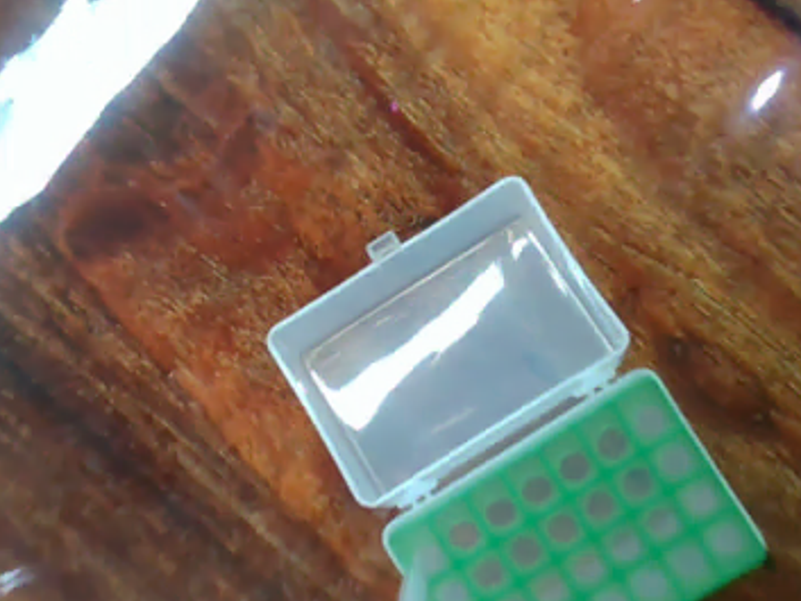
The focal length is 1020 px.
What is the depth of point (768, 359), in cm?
52.3
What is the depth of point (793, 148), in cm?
51.8
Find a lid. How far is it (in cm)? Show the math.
Location: (470, 332)
Endpoints: (316, 421), (572, 258)
Apparent span = √((572 − 316)² + (421 − 258)²) = 303 px
Real span ≈ 15.2 cm
Distance = focal length × real span ÷ apparent span = 1020 × 15.2 ÷ 303 = 51.2 cm
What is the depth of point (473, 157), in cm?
52.8
